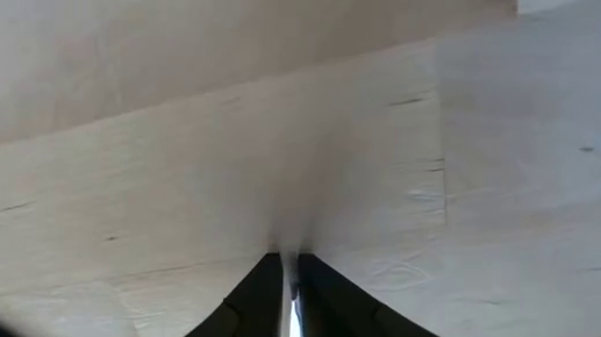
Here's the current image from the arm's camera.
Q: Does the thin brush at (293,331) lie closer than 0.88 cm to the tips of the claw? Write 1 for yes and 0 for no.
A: 0
